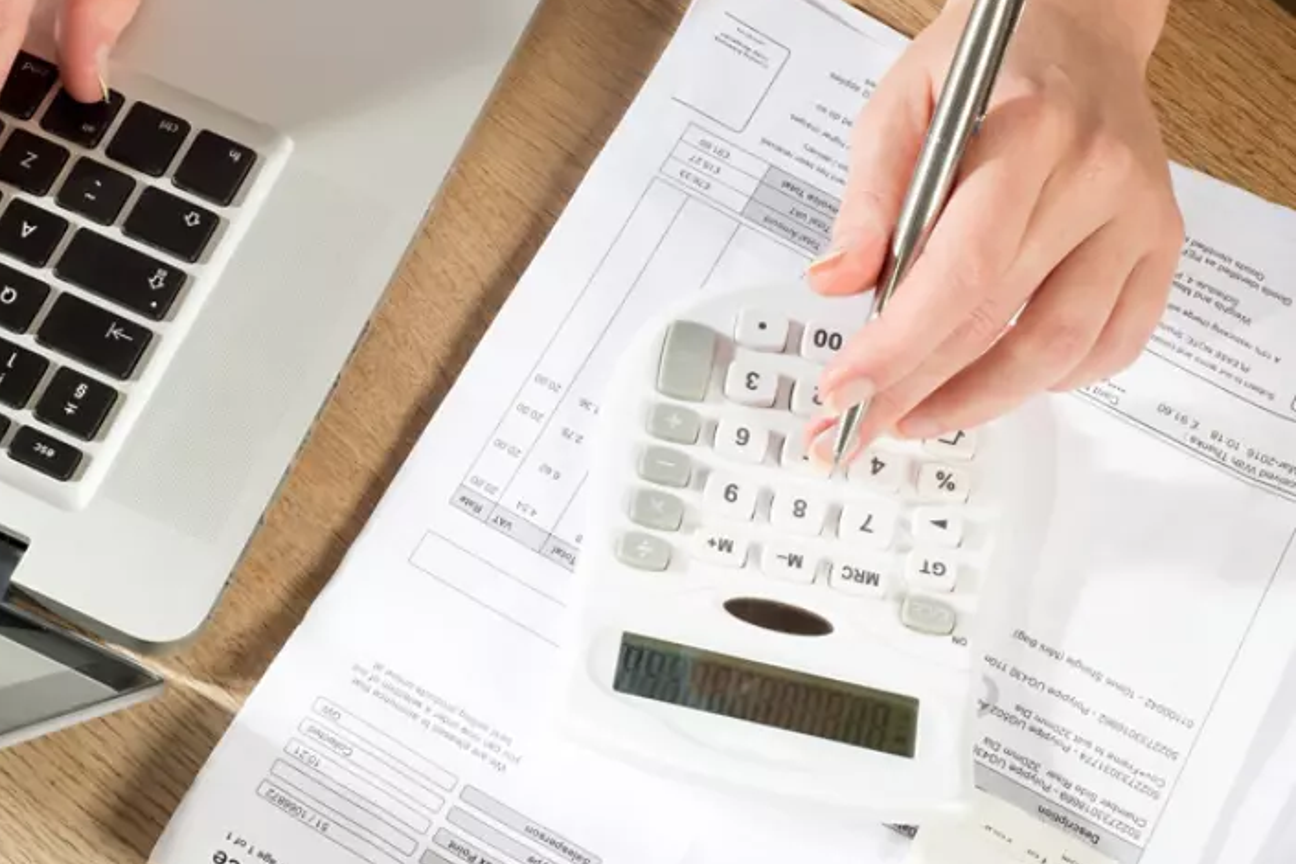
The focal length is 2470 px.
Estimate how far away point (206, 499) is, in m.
0.644
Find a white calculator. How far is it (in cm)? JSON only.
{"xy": [793, 570], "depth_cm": 63.5}
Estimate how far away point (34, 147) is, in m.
0.671
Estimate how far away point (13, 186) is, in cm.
66.7
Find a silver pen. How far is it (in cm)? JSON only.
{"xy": [949, 136], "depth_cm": 61.4}
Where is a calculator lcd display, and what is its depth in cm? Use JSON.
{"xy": [767, 697], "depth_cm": 62.8}
